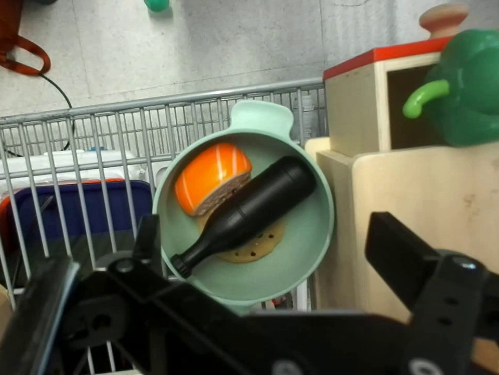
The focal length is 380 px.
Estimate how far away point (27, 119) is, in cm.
29.5
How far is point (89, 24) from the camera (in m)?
0.95
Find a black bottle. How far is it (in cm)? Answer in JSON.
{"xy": [281, 186], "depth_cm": 24.8}
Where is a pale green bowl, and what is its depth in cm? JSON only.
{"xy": [245, 284], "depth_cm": 27.3}
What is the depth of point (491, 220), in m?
0.18
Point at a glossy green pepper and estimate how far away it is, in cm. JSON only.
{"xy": [473, 97], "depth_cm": 15.4}
